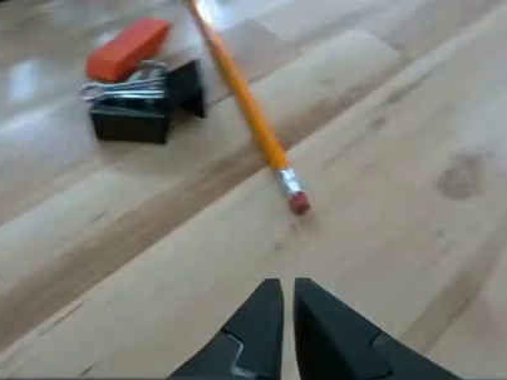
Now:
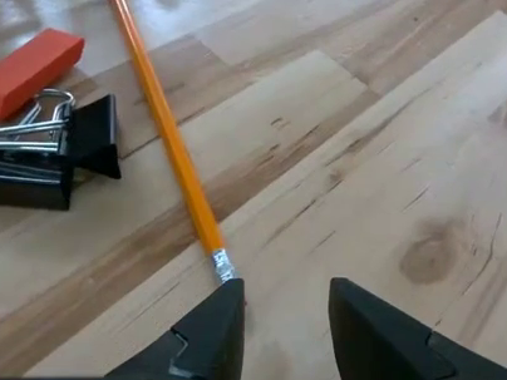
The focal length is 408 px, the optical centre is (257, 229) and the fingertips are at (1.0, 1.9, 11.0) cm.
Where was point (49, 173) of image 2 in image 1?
[154, 113]
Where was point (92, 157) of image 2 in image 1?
[185, 101]
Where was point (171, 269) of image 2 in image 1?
[246, 186]
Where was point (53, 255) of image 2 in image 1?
[157, 174]
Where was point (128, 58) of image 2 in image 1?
[202, 38]
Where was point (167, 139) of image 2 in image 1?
[240, 93]
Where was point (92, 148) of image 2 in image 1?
[185, 94]
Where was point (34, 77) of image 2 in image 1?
[137, 49]
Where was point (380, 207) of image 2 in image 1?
[418, 143]
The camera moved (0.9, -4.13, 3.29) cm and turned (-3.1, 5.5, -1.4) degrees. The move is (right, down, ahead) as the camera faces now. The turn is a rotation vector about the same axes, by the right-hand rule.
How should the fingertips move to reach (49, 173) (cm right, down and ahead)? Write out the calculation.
In image 1: (154, 113)
Lens distortion: small
Without the rotation = (154, 113) rotated by (3.1, -5.5, 1.4) degrees = (112, 82)
Shift in y = 82 - 173 = -91 px
Pixels from centre = 82 - 229 = -147 px
Depth = (focal length * move down - pixels from centre * move ahead) / shift = (408 * (-4.13) - (-147) * 3.29) / (-91) = (-1685.04 - (-483.63)) / (-91) = -1201.41 / (-91) = 13.2 cm
Right of the camera = (x - centre x) * depth / focal length = (49 - 257) * 13.2 / 408 = -6.7 cm
Down from the camera = (y - centre y) * depth / focal length = (173 - 229) * 13.2 / 408 = -1.8 cm
From the fingertips = (right, down, depth) - fingertips = (-6.7, -1.8, 13.2) - (1.0, 1.9, 11.0) = (-7.7, -3.7, 2.2) cm
Would the fingertips close on that exact spot? no
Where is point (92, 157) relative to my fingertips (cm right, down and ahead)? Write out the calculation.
In image 1: (185, 101)
Lens distortion: small
Without the rotation = (185, 101) rotated by (3.1, -5.5, 1.4) degrees = (146, 71)
Shift in y = 71 - 157 = -86 px
Pixels from centre = 71 - 229 = -158 px
Depth = (focal length * move down - pixels from centre * move ahead) / shift = (408 * (-4.13) - (-158) * 3.29) / (-86) = (-1685.04 - (-519.82)) / (-86) = -1165.22 / (-86) = 13.5 cm
Right of the camera = (x - centre x) * depth / focal length = (92 - 257) * 13.5 / 408 = -5.5 cm
Down from the camera = (y - centre y) * depth / focal length = (157 - 229) * 13.5 / 408 = -2.4 cm
From the fingertips = (right, down, depth) - fingertips = (-5.5, -2.4, 13.5) - (1.0, 1.9, 11.0) = (-6.5, -4.3, 2.5) cm
Would the fingertips close on that exact spot? no
